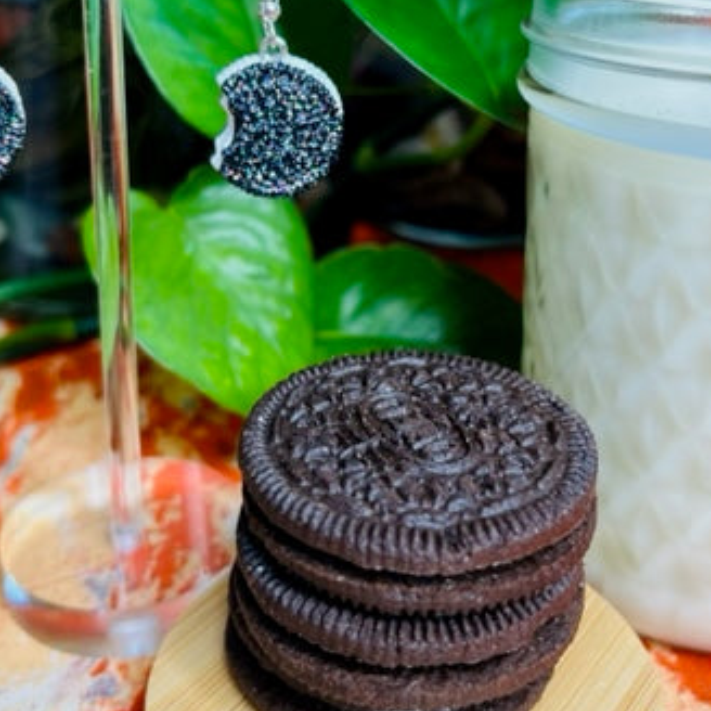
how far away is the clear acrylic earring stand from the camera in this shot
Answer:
The photo places the clear acrylic earring stand at a depth of 9.8 inches.
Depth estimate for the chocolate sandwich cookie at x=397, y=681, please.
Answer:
The distance between the lens and the chocolate sandwich cookie at x=397, y=681 is 7.9 inches.
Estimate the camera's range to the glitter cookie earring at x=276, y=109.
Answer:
The glitter cookie earring at x=276, y=109 is at a depth of 8.3 inches.
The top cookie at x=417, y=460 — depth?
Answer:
The range from the camera to the top cookie at x=417, y=460 is 8.3 inches.
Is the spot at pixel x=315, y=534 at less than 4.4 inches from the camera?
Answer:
No.
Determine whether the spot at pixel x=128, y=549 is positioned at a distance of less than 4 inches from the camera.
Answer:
No.
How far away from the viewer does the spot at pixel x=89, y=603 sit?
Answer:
The distance between the lens and the spot at pixel x=89, y=603 is 9.6 inches.
